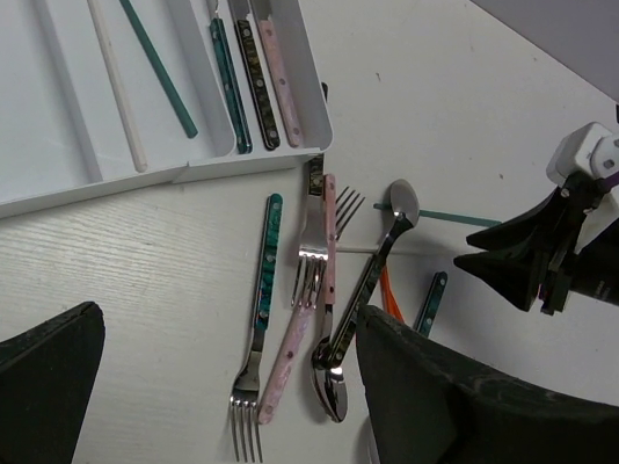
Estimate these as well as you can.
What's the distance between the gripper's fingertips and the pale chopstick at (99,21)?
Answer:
291 millimeters away.
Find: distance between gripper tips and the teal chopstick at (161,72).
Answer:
268 millimeters.
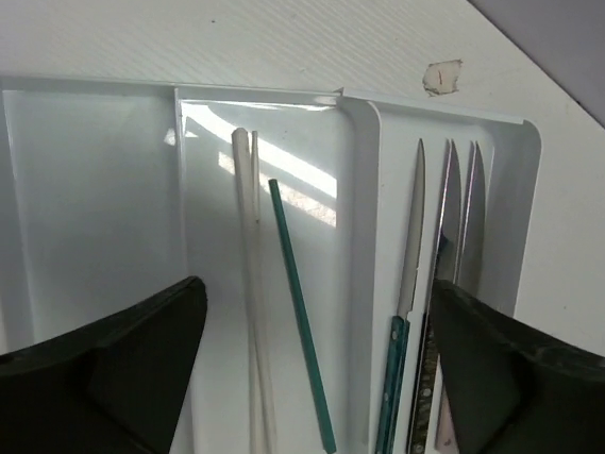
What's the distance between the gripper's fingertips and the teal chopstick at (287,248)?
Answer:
104 millimeters away.
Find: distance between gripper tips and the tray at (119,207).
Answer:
132 millimeters.
